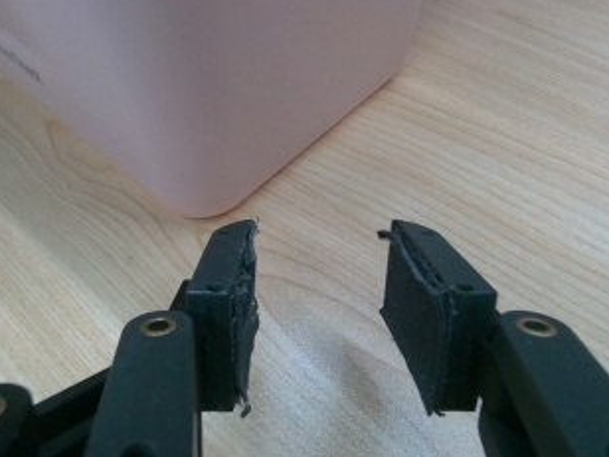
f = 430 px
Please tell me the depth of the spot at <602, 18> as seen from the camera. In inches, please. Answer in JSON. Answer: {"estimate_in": 10.0}
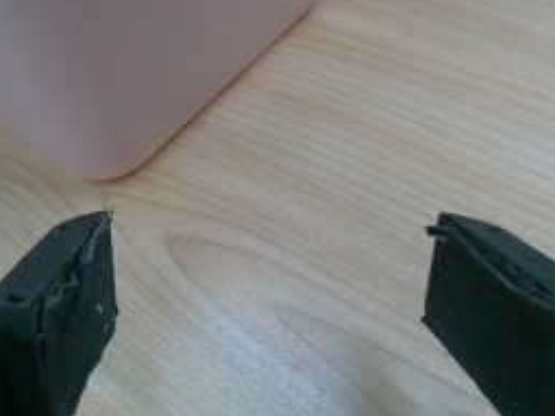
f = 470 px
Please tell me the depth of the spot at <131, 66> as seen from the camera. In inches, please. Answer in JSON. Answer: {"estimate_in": 5.1}
